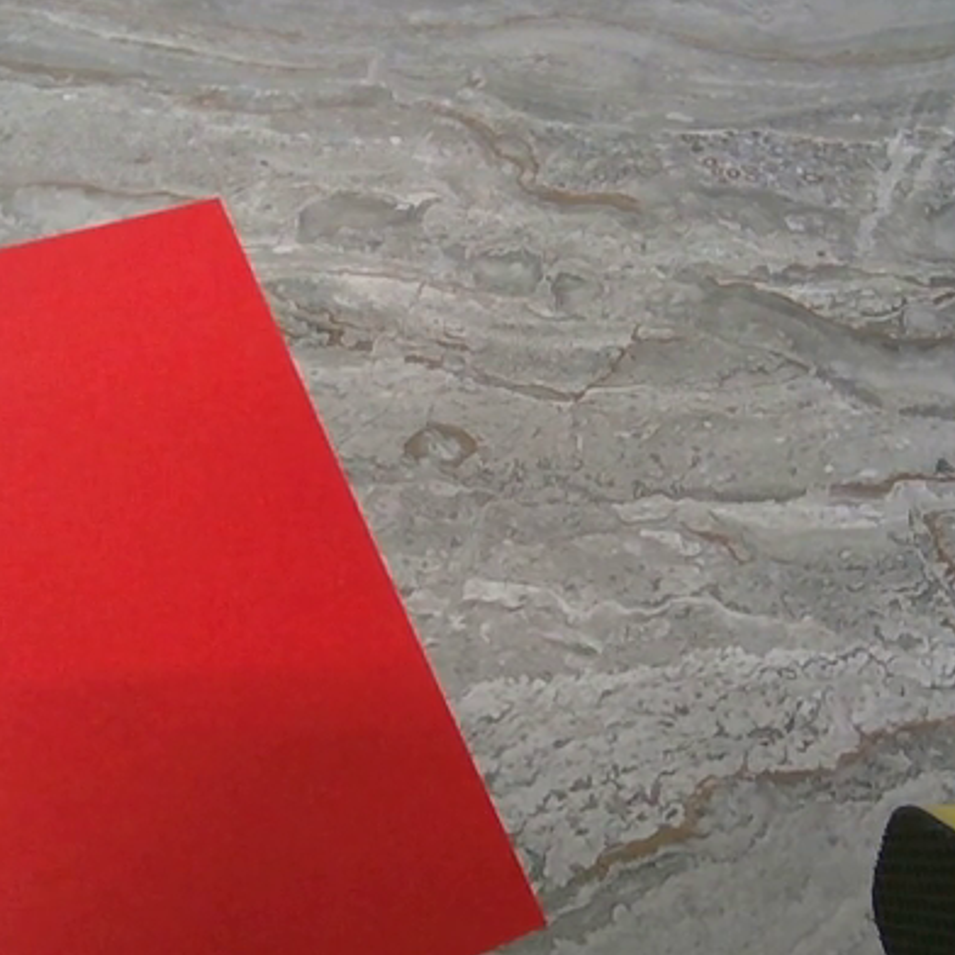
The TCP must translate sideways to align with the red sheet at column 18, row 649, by 7 cm to the left.
